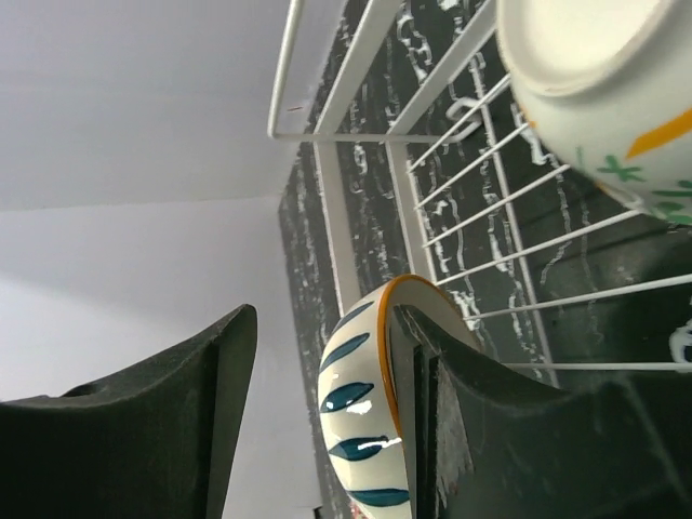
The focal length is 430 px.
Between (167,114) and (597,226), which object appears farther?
(167,114)

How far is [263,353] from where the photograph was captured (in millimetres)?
976

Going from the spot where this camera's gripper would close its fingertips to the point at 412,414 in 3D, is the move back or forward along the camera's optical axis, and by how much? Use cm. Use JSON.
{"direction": "back", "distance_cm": 3.2}

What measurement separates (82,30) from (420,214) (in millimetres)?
484

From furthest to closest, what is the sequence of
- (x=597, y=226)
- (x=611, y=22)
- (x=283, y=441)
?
(x=283, y=441), (x=597, y=226), (x=611, y=22)

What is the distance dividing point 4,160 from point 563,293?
34.24 inches

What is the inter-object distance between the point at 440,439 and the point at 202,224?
3.242ft

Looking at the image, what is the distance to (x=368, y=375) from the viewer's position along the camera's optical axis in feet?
0.483

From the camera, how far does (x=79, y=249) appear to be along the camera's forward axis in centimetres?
91.1

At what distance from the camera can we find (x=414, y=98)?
0.837ft

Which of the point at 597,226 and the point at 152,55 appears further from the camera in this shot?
the point at 152,55

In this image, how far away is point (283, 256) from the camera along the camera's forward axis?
103.8cm

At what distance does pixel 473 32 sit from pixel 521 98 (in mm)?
99

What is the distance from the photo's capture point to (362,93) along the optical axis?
477 millimetres

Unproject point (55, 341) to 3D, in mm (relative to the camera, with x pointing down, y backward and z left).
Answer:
(159, -863, 598)

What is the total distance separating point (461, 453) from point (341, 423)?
0.080 metres

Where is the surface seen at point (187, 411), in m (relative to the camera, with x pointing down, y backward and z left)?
(0.029, -0.082, 0.031)

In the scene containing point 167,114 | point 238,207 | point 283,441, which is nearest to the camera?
point 167,114

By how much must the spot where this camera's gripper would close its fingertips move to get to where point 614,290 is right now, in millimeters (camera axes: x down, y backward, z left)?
(-4, -52, -136)

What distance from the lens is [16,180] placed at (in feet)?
2.555

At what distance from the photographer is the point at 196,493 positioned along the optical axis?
0.088 metres

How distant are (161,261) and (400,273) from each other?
2.323 ft

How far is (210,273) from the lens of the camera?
0.981 m

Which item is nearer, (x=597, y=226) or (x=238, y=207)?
(x=597, y=226)

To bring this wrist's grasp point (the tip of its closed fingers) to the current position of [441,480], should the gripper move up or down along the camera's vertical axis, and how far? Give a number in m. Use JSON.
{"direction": "down", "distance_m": 0.029}

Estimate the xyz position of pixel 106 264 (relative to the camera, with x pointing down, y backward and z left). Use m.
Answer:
(0.002, -0.921, 0.524)

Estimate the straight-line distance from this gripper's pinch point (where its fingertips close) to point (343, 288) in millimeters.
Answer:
110
